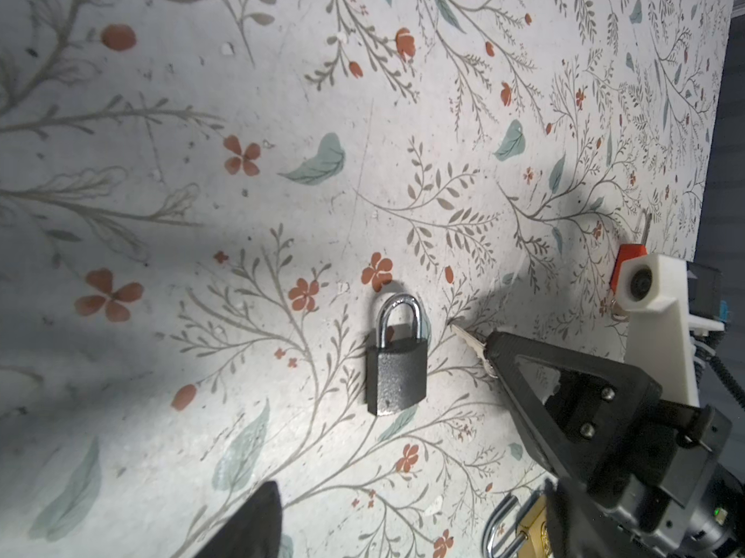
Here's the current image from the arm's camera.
Where's the silver key at (468, 339) relative to the claw, left or right?
A) left B) right
Answer:
B) right
How much more must the gripper move forward for its fingers to be level with the silver key at (468, 339)?
A) 0.212 m B) 0.064 m C) 0.116 m
Answer:
C) 0.116 m
